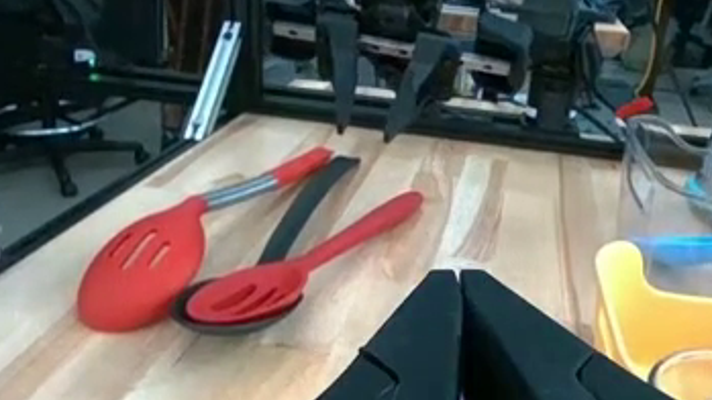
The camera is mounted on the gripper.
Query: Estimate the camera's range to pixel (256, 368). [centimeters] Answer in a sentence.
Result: From the lens, pixel (256, 368) is about 37.9 cm away.
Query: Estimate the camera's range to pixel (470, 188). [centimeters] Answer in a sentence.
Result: From the lens, pixel (470, 188) is about 63.9 cm away.
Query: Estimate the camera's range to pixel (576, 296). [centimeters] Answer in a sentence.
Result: From the lens, pixel (576, 296) is about 45.7 cm away.
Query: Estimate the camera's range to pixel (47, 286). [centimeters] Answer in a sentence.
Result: From the lens, pixel (47, 286) is about 45.1 cm away.
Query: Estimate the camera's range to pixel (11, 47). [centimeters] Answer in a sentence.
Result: From the lens, pixel (11, 47) is about 297.4 cm away.
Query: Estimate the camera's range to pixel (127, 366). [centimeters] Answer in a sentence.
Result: From the lens, pixel (127, 366) is about 37.8 cm away.
